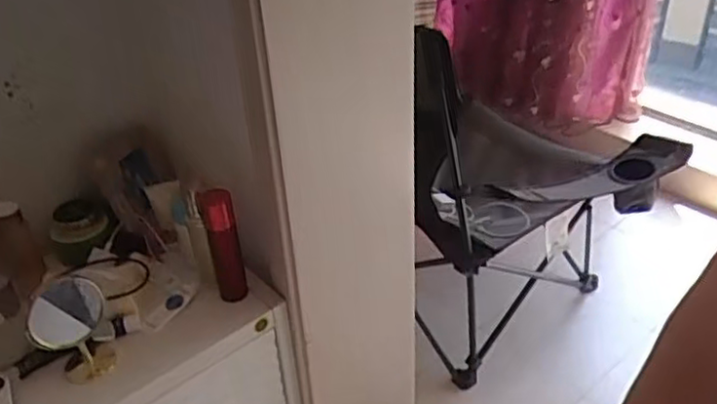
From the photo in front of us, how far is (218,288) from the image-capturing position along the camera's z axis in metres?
1.05

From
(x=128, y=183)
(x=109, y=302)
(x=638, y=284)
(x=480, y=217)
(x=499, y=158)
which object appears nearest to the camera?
(x=109, y=302)

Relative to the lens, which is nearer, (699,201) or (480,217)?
(480,217)

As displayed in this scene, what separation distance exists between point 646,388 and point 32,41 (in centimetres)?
94.4

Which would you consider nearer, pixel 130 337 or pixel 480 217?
pixel 130 337

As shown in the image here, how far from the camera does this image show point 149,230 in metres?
1.13

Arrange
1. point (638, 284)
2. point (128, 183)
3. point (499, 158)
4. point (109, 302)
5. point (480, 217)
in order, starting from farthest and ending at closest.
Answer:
point (638, 284) > point (499, 158) > point (480, 217) > point (128, 183) > point (109, 302)

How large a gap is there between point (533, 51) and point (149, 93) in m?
1.55

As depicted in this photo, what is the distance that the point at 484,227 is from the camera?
155.1cm

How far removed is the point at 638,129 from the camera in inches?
88.75

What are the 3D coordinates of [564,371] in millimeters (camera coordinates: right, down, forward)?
(501, 411, 1654)

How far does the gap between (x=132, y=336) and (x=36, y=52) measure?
441 mm

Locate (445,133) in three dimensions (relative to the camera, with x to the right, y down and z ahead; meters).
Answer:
(0.154, -0.122, 1.205)

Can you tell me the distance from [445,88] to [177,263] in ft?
1.74

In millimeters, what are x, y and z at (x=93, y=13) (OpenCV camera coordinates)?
(-374, -265, 958)

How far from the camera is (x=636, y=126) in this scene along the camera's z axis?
7.466 feet

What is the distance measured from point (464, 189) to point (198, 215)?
49.2 centimetres

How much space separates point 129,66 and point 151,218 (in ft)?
0.83

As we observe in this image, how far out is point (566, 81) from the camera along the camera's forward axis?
221.9 cm

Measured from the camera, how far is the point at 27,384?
921mm

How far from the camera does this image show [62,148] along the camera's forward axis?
1.12 meters

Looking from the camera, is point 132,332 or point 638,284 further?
point 638,284

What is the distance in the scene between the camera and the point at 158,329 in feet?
3.34
